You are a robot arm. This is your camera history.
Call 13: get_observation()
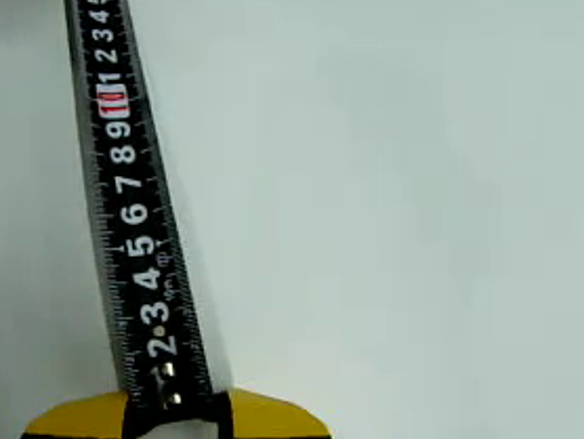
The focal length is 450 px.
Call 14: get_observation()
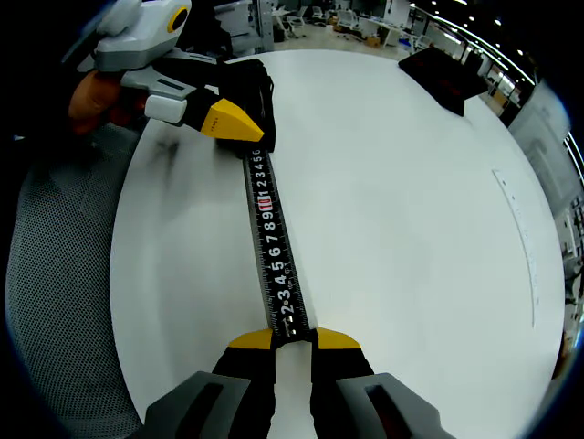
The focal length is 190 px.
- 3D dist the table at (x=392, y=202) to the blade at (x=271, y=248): 11.8 cm.
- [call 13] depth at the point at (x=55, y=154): 13.7 cm.
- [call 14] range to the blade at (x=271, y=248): 12.4 cm.
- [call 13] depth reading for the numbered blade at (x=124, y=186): 11.8 cm.
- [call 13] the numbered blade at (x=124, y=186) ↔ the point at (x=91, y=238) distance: 2.8 cm.
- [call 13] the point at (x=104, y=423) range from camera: 8.3 cm.
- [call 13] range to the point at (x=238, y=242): 14.3 cm.
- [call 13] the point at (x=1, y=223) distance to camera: 12.7 cm.
